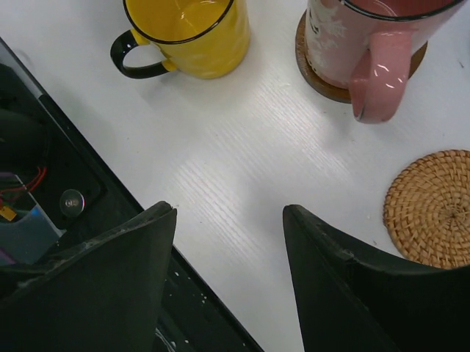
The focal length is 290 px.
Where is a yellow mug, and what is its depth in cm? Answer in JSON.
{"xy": [201, 36], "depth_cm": 20.0}
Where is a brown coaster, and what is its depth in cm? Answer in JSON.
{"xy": [338, 94], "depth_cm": 25.1}
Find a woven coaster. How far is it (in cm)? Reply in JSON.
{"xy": [427, 208], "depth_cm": 24.2}
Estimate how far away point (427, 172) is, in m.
0.243
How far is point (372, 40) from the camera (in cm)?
14.7
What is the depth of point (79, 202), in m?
0.301
